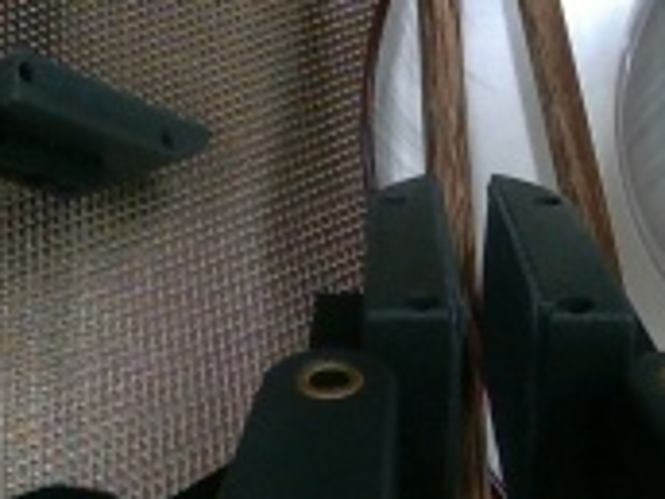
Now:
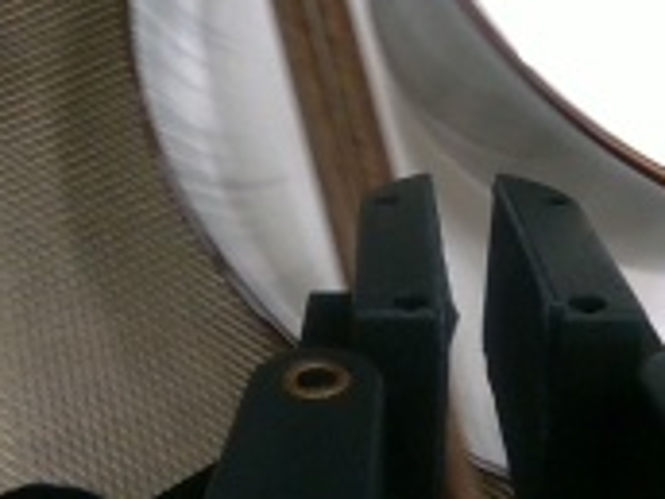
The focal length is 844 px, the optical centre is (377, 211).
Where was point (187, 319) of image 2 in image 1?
hidden
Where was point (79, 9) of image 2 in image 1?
[286, 99]
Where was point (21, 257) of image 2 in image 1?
[220, 363]
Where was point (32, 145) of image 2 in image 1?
[236, 243]
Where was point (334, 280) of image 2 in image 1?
hidden
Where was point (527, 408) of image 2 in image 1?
on the gripper
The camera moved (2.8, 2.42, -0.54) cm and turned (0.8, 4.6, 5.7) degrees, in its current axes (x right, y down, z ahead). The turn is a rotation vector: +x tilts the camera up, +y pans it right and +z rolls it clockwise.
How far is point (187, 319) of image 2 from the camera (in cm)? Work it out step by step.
Same point in image 1: hidden, so can't triangulate
Estimated depth: about 15.7 cm
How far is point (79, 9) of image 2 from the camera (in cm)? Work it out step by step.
Same point in image 1: (286, 99)
Lens distortion: small
With the camera's turn undone = (286, 99) rotated by (-0.8, -4.6, -5.7) degrees = (207, 123)
Parallax in x = 207 - 79 = 128 px
Pixels from centre = 207 - 377 = -170 px
Depth = (focal length * move right - pixels from centre * move ahead) / parallax = (844 * 2.8 - (-170) * (-0.54)) / 128 = (2363.2 - 91.8) / 128 = 2271.4 / 128 = 17.7 cm
